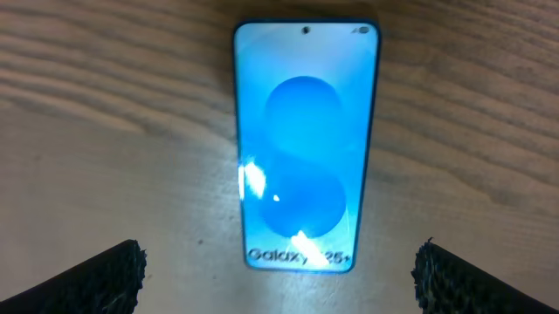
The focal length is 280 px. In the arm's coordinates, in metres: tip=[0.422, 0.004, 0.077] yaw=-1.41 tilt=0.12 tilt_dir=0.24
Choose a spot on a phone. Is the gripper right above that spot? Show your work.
Phone: pixel (307, 60)
Where the gripper would land: (281, 170)
Offset right in the picture ≈ 0.012 m
Offset up in the picture ≈ 0.062 m
Picture right, in the arm's axes = (cos(yaw), sin(yaw)) = (cos(-1.41), sin(-1.41)) = (0.160, -0.987)
Picture up, in the arm's axes = (-sin(yaw), cos(yaw)) = (0.987, 0.160)
Move = offset right * picture right + offset up * picture up = 0.012 * (0.160, -0.987) + 0.062 * (0.987, 0.160) = (0.063, -0.002) m
New position = tip + move = (0.422, 0.004) + (0.063, -0.002) = (0.485, 0.002) m
Length of the move = sqrt(0.063^2 + (-0.002)^2) = 0.063 m
Lined up (within 0.02 m)? 0.063 >= 0.02, so no
